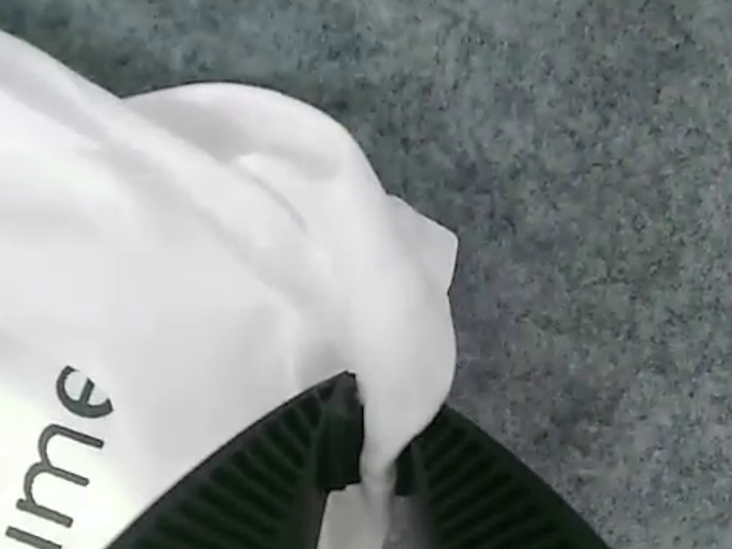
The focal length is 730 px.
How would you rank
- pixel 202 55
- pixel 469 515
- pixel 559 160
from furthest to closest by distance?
pixel 559 160 → pixel 202 55 → pixel 469 515

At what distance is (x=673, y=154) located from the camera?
18.9 centimetres

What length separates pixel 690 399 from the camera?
199 mm

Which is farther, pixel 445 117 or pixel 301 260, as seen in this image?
pixel 445 117

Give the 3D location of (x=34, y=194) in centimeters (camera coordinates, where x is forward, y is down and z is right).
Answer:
(13.8, -1.4, -6.0)

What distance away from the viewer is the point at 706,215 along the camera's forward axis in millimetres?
193

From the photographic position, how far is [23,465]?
0.148 meters

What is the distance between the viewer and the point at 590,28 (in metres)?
0.179

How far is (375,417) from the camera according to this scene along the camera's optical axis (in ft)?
0.401

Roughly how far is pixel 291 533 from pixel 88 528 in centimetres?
7.3

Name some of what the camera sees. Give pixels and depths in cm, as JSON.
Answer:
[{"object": "white shirt", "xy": [88, 246], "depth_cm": 14.1}]

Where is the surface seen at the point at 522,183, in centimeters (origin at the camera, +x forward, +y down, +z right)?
(18.0, -2.3, 3.9)

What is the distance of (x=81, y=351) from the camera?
0.145 meters

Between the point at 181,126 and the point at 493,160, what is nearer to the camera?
the point at 181,126

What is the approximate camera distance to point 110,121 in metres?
0.136

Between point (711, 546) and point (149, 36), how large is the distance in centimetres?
20.2

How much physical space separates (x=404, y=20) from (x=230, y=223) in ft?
0.215

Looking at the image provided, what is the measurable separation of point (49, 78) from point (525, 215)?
10.9cm
